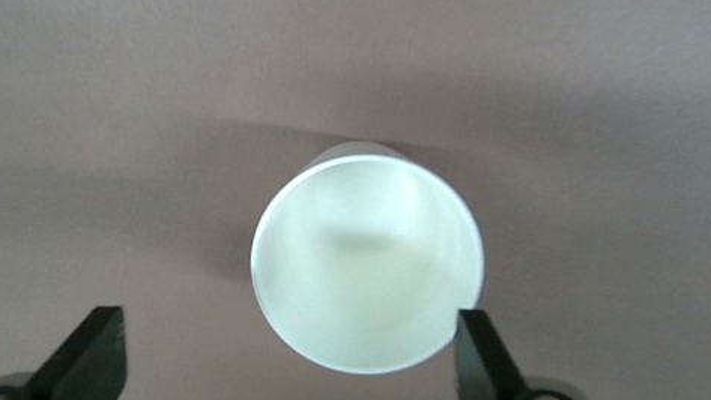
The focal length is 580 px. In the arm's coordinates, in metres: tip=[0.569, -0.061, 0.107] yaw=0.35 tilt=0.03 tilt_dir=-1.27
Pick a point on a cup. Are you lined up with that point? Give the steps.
Cup: pixel (370, 257)
Spot straight below the gripper: (305, 225)
Gap right in the picture ≈ 0.030 m
Gap up in the picture ≈ -0.013 m
Picture right, in the arm's axes = (cos(yaw), sin(yaw)) = (cos(0.35), sin(0.35)) = (0.939, 0.343)
Picture up, in the arm's axes = (-sin(yaw), cos(yaw)) = (-0.343, 0.939)
Move = gap right × picture right + gap up × picture up = 0.030 × (0.939, 0.343) + (-0.013) × (-0.343, 0.939) = (0.033, -0.002) m
Target = tip + move = (0.569, -0.061) + (0.033, -0.002) = (0.602, -0.063) m
Length of the move = √(0.033² + (-0.002)²) = 0.033 m
Lined up (within 0.02 m)? 0.033 ≥ 0.02, so no
